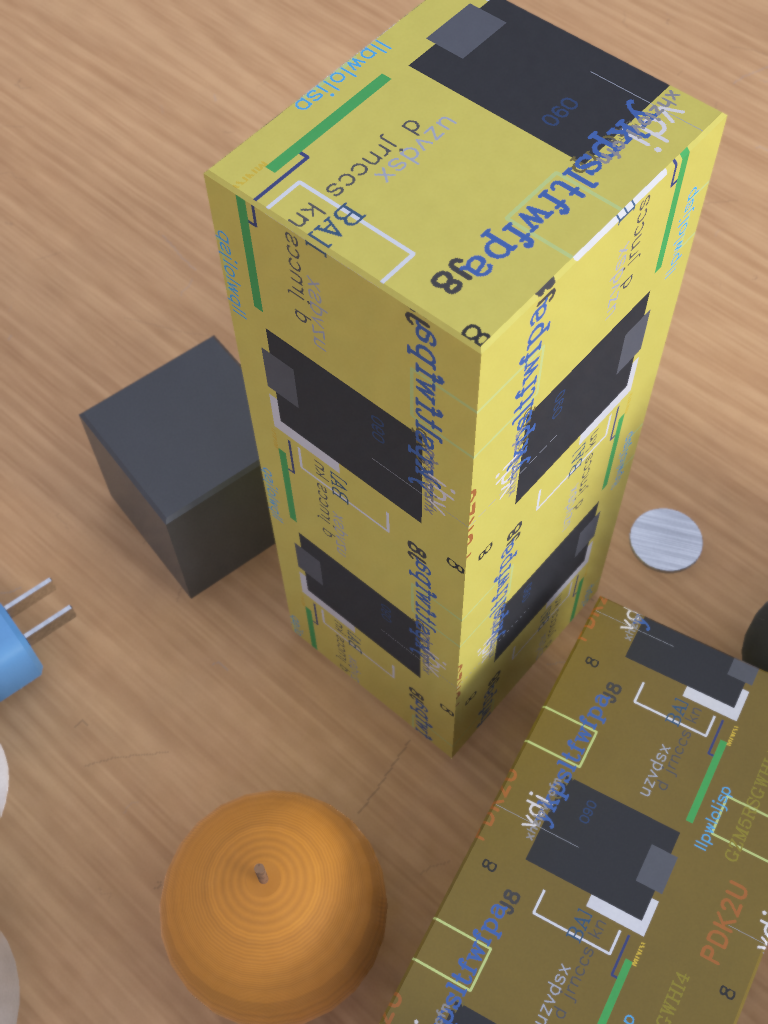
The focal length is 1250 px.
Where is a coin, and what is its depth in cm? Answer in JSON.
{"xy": [666, 540], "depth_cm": 42.3}
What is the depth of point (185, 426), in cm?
39.1
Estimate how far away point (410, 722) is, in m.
0.390
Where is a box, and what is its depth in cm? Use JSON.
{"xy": [456, 338], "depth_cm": 21.5}
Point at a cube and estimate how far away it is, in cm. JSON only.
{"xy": [186, 464], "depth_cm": 38.3}
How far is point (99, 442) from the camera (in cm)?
39.2
